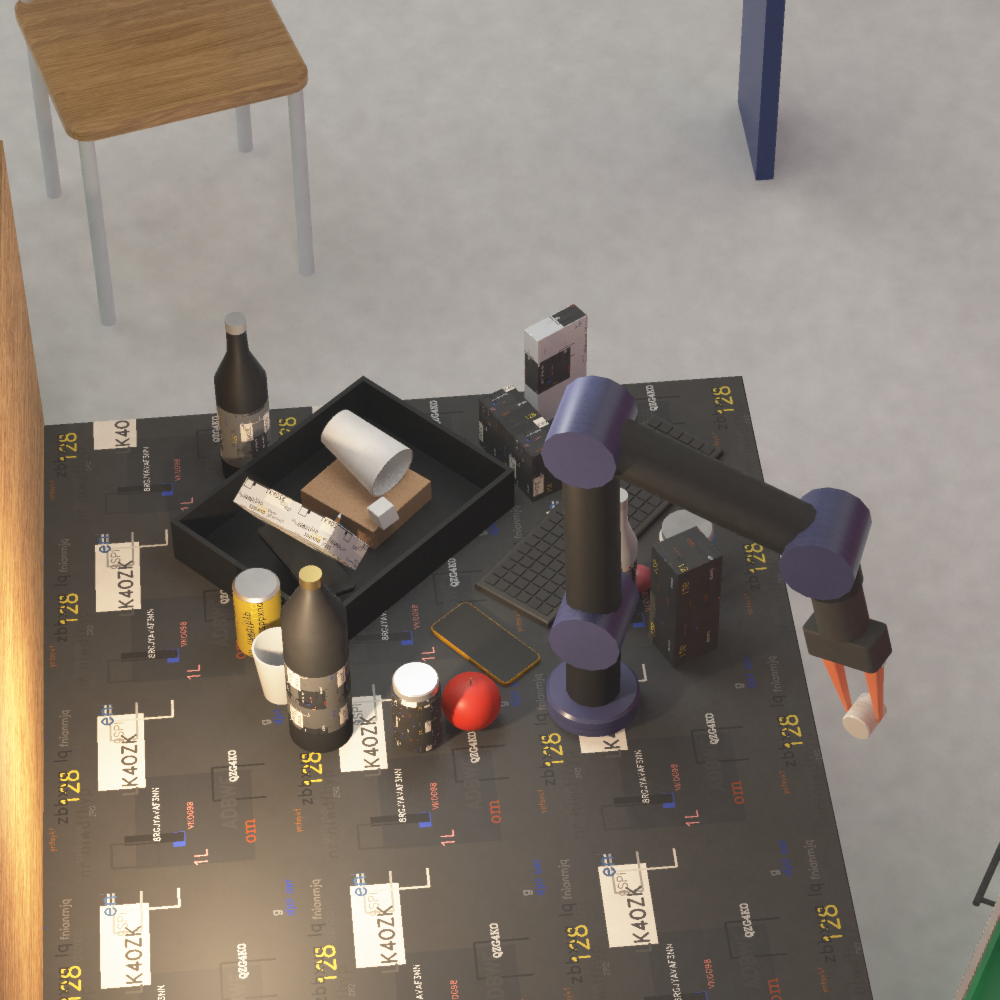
Query: Ranking pixel (286, 392) and the cup seen at (367, 452) by distance from the camera, which comes out farther?
Result: pixel (286, 392)
Query: Depth reading at the box seen at (685, 596) (feet)?
Result: 14.9
Query: What's the depth of the bottle seen at (317, 665) in this frame (feet)?
Result: 14.5
Query: Which one is closer up, pixel (774, 469) or pixel (89, 738)?
Result: pixel (89, 738)
Query: How far is the box seen at (685, 596) away from pixel (666, 426) (feet)?
Result: 1.6
